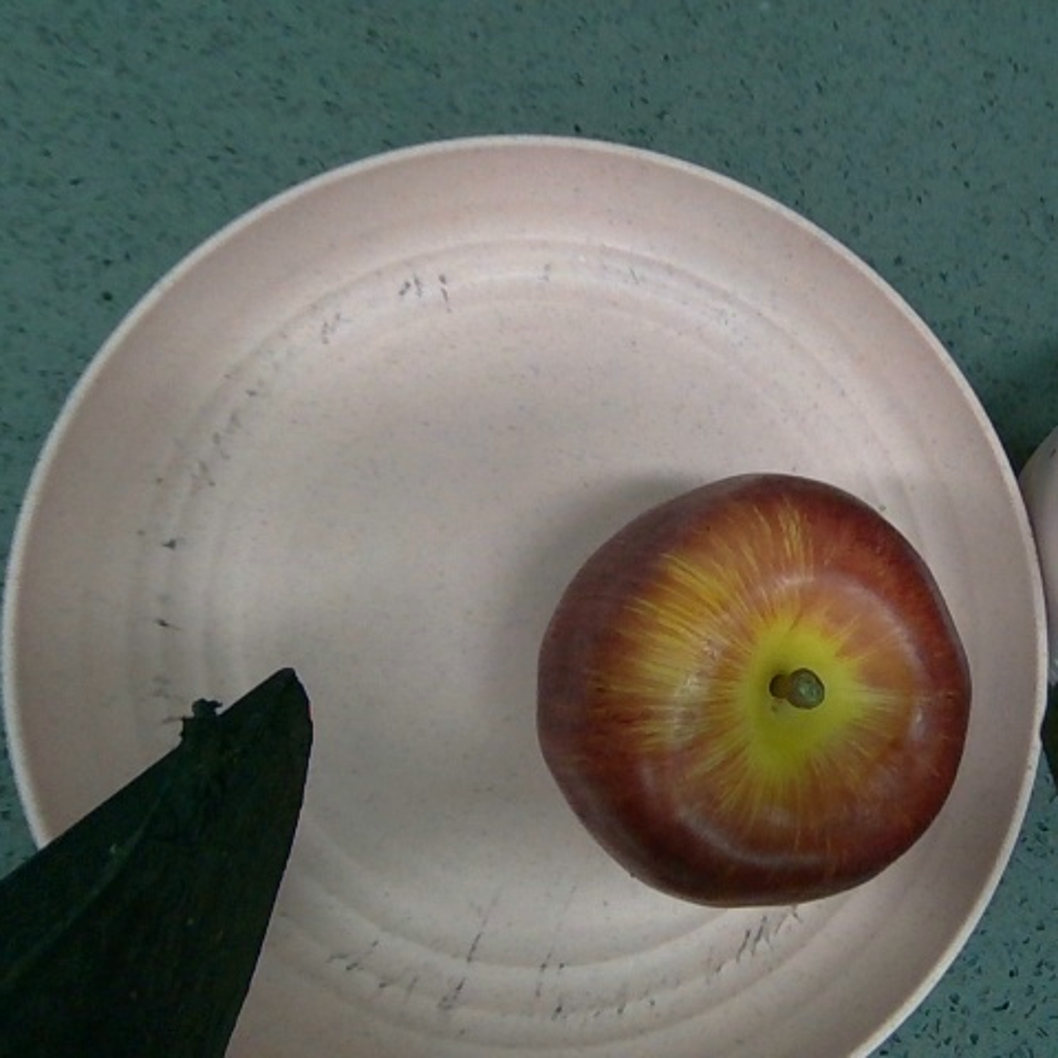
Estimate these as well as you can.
Q1. Given that the apple won't move, must the plate @ (344, 457) go left or right to reach it?
(A) right
(B) left
A1. A

Q2. Assess: is the apple too wide for a finger spread of 100 mm?
(A) Yes
(B) No
A2. B

Q3. Would a robot that picked up the apple and carried it to the plate @ (344, 457) need to move it farther from the camera or closer to the camera?
(A) closer
(B) farther
A3. B

Q4. Compared with the apple, is the plate @ (344, 457) down or up in the picture?
(A) up
(B) down
A4. A

